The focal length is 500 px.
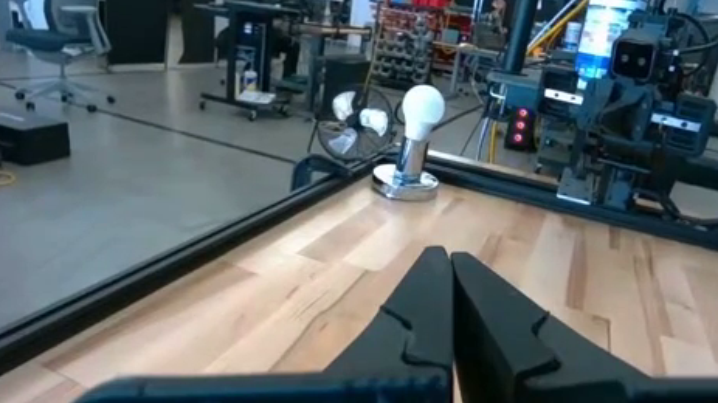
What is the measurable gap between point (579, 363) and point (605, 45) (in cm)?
53.7

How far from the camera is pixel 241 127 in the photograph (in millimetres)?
2875

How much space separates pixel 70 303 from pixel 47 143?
91.68 inches

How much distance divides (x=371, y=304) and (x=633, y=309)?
0.659 ft

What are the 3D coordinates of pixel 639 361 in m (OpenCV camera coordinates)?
(0.184, 0.106, 0.315)

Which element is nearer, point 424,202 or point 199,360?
point 199,360

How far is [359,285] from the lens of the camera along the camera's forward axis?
36.6 cm

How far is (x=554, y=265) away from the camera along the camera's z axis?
410mm

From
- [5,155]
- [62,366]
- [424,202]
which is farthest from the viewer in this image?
[5,155]

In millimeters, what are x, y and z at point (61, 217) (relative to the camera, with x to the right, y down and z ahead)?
(-1065, 56, 1914)

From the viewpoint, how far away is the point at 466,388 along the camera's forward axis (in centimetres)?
8.5

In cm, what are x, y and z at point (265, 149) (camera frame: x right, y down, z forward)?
(-47.1, -26.9, 263.4)

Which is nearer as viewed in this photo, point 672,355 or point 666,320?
point 672,355

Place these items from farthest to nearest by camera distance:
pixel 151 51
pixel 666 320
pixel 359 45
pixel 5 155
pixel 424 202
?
pixel 151 51, pixel 359 45, pixel 5 155, pixel 424 202, pixel 666 320

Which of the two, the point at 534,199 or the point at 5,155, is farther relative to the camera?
the point at 5,155

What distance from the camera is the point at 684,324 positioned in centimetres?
35.3

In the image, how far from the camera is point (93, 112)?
2.887 metres

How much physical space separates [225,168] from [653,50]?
2134mm

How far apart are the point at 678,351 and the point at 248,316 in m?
0.290

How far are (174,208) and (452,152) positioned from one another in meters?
1.631

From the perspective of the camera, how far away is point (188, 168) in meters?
2.351

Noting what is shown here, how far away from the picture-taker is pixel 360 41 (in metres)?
3.389

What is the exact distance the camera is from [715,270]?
425 millimetres
